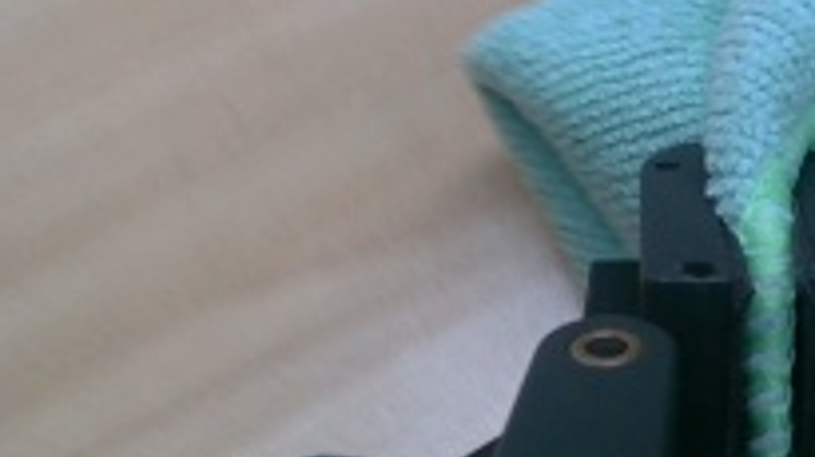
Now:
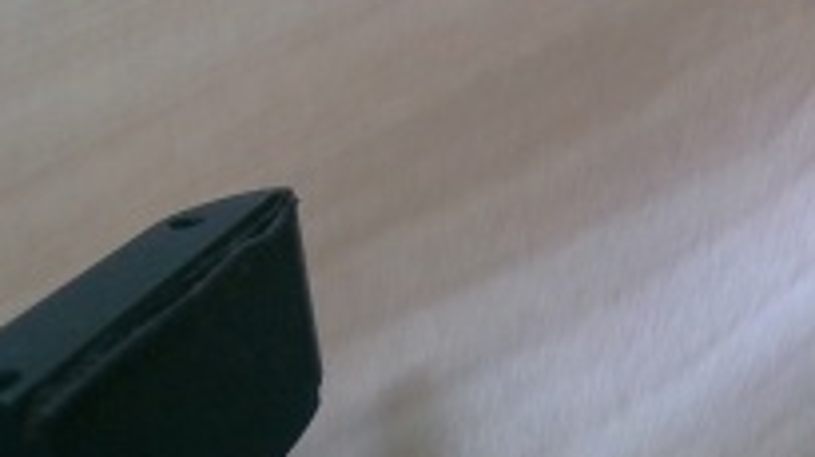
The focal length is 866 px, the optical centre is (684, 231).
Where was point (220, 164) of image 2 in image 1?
out of view
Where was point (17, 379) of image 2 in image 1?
on the gripper
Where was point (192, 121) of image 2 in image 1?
out of view
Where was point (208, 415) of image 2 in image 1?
on the gripper
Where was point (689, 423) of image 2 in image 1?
out of view
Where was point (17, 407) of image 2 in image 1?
on the gripper
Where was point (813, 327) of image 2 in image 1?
out of view
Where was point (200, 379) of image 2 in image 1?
on the gripper
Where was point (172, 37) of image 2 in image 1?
out of view
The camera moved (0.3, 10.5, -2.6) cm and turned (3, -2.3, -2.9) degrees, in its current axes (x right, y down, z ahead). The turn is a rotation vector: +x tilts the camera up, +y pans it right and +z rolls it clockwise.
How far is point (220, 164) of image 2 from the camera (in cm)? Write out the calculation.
Same point in image 1: out of view, so can't triangulate
Depth ~ 13.0 cm
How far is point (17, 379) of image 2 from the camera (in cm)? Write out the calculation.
Same point in image 1: it moves with the camera, so can't triangulate
Depth ~ 5.7 cm
